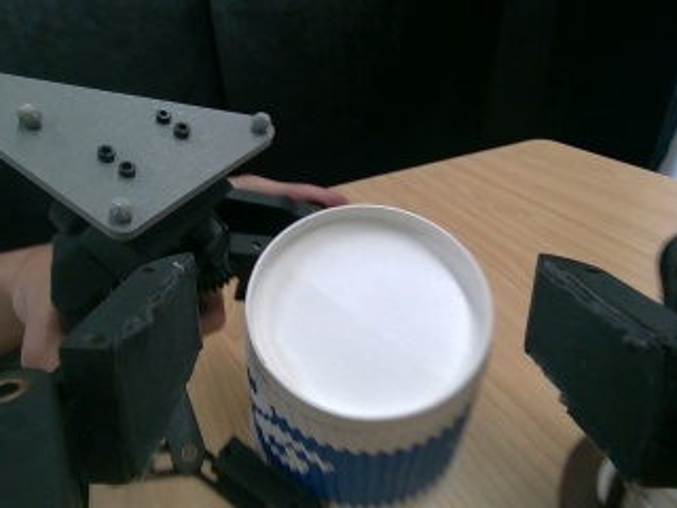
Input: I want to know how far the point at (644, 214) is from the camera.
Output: Around 0.45 m.
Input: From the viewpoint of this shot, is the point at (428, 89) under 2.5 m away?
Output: Yep.
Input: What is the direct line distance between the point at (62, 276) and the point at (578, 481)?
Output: Approximately 0.23 m.
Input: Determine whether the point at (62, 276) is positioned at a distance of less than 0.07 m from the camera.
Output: Nope.
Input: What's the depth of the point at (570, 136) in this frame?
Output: It's 1.46 m away.
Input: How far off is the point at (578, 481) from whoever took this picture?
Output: Roughly 0.21 m from the viewpoint.
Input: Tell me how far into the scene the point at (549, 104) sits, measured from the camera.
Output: Depth: 1.49 m.
